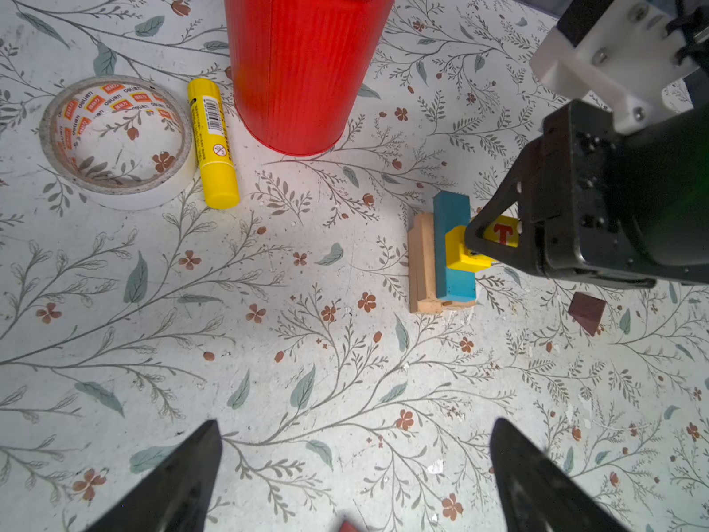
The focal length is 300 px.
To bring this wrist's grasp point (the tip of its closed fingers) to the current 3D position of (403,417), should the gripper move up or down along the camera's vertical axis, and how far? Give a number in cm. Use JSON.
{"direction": "down", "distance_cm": 6.8}

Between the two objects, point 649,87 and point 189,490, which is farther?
point 649,87

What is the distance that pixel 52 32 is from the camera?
239 mm

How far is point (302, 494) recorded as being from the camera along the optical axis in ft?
0.70

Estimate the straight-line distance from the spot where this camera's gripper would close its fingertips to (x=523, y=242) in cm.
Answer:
12.4

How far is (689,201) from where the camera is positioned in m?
0.10

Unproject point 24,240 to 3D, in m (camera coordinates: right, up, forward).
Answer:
(-0.222, 0.016, 0.201)

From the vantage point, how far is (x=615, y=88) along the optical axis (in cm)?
13.3

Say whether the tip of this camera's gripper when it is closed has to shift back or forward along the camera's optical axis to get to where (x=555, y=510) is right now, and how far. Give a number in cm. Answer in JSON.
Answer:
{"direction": "back", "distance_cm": 2.9}

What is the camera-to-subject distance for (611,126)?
0.424 ft

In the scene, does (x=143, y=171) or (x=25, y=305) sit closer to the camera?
(x=25, y=305)

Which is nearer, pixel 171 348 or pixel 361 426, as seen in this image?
pixel 171 348

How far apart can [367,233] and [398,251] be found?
34mm

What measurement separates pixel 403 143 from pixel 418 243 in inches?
4.53

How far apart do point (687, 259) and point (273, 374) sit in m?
0.23

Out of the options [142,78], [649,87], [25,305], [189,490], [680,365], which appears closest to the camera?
[189,490]

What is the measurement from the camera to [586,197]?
0.12 m

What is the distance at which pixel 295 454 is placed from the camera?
0.22m

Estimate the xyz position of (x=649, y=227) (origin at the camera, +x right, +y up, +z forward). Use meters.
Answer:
(0.115, 0.014, 0.116)

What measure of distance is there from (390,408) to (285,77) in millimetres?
246

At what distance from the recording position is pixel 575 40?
0.16 metres

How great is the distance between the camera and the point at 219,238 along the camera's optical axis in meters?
0.24

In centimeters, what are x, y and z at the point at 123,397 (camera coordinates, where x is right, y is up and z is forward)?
(-15.2, -8.1, 19.7)

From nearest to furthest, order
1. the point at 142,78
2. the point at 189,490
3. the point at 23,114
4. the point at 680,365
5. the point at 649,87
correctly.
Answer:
the point at 189,490 → the point at 649,87 → the point at 23,114 → the point at 142,78 → the point at 680,365

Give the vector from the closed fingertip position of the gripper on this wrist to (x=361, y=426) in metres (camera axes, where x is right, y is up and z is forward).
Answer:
(0.006, -0.068, 0.144)

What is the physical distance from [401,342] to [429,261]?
0.07 m

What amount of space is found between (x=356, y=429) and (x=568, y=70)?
26.0 centimetres
